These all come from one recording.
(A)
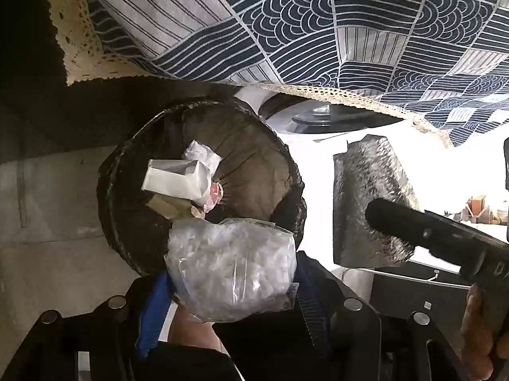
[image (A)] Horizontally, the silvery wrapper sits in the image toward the right.
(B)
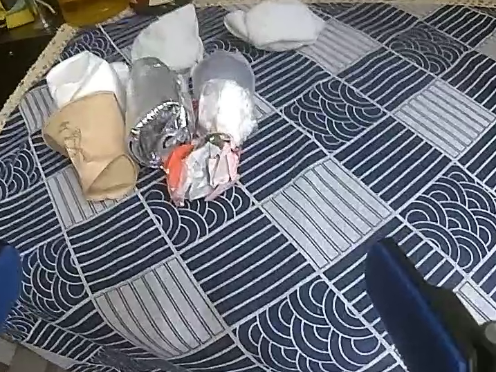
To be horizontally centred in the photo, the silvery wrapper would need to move right.
